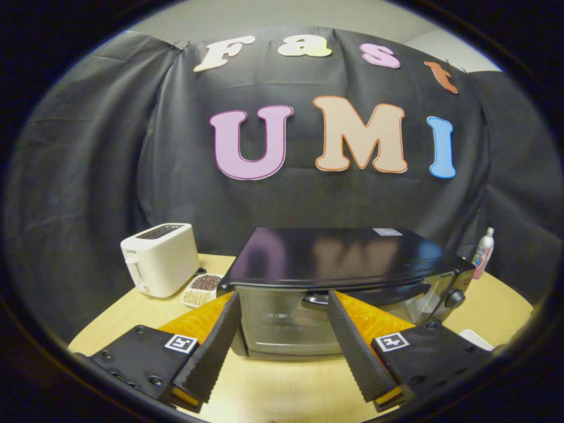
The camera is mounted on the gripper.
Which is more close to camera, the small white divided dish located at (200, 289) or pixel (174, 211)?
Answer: small white divided dish located at (200, 289)
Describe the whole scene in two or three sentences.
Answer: A wide-angle view shows a round-edged light wooden table holding a black toaster oven, a white toaster, a small dish and a bottle. Black fabric hangs behind the table, with large colorful letters spelling "Fast UMI" on it. Two gripper fingers with orange-yellow parts and black-and-white square markers reach in from the bottom.
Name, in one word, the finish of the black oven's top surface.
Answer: Glossy
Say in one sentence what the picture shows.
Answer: A two-fingered gripper reaches toward a black toaster oven on a light wooden table, with a white toaster to the left and colorful letters on a black curtain behind.
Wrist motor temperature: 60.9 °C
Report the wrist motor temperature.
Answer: The wrist motor temperature is 60.9 °C.
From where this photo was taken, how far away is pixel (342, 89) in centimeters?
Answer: 55.9
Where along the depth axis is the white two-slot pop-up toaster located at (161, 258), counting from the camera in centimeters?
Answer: 36.6
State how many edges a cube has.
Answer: A cube has 12 edges.
